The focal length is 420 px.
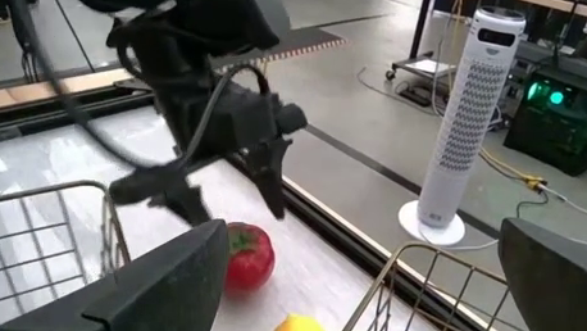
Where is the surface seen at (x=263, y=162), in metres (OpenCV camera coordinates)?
(-0.029, -0.003, 0.414)

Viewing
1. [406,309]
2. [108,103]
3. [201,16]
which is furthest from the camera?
[108,103]

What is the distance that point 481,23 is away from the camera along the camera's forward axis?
52.11 inches

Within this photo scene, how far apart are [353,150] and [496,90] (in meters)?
1.000

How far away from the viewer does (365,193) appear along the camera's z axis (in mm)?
2009

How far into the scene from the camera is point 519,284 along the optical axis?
0.093m

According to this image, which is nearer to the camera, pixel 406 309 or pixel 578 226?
pixel 406 309

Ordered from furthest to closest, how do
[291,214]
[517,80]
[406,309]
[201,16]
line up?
1. [517,80]
2. [291,214]
3. [406,309]
4. [201,16]

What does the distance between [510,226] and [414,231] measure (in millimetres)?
1770

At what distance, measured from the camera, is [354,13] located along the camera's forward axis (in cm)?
478.0

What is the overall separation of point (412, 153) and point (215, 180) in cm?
193.5

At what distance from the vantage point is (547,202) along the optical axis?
204.7 centimetres

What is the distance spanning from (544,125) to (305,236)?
2377 millimetres

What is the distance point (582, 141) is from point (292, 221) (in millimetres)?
2341

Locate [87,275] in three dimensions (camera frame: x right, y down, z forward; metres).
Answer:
(-0.207, 0.111, 0.437)

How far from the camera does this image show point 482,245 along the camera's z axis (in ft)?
5.746

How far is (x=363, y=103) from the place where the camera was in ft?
9.321

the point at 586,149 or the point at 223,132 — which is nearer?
the point at 223,132

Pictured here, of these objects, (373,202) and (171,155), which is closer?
(171,155)

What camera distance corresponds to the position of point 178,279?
8.1cm

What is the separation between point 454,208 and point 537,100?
1114 mm

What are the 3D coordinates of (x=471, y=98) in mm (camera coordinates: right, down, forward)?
(634, -240, 1447)

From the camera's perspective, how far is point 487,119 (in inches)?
58.80
